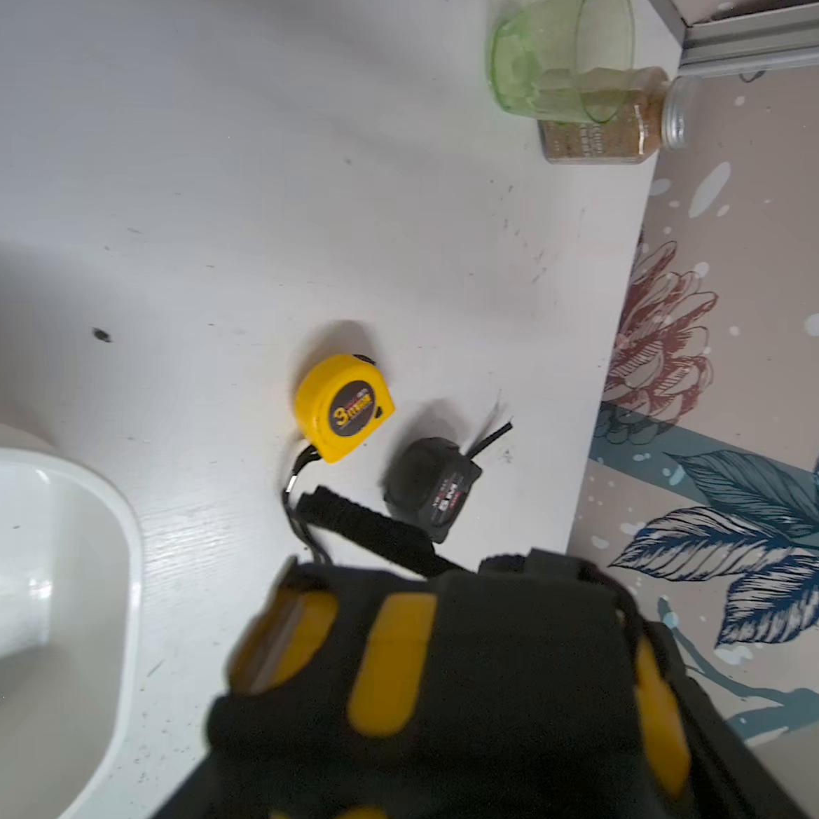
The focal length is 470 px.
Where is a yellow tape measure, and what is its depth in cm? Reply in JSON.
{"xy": [343, 403], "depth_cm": 28.5}
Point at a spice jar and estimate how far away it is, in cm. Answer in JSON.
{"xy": [647, 126], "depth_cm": 33.6}
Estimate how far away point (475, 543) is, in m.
0.489
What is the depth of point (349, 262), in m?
0.294
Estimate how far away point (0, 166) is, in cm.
17.5
